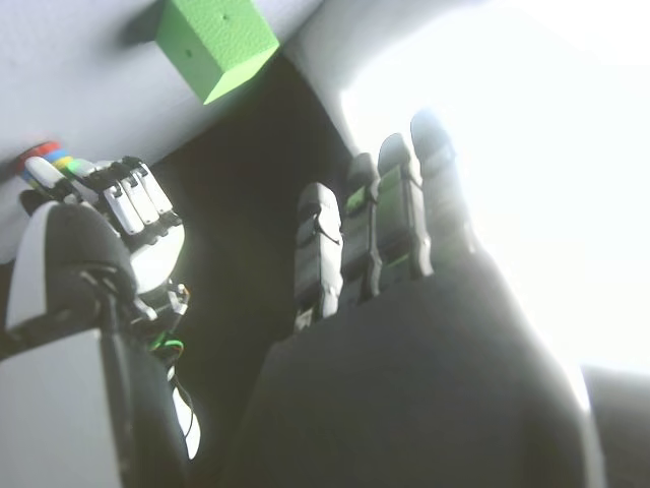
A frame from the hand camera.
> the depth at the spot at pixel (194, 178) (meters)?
~0.927 m.
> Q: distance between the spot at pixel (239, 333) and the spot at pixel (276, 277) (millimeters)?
~188 mm.
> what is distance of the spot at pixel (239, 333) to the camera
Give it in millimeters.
~925 mm.
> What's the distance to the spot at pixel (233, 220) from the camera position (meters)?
~0.928 m.
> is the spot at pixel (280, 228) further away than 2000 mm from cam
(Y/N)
N.
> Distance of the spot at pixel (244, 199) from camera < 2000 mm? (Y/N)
Y.
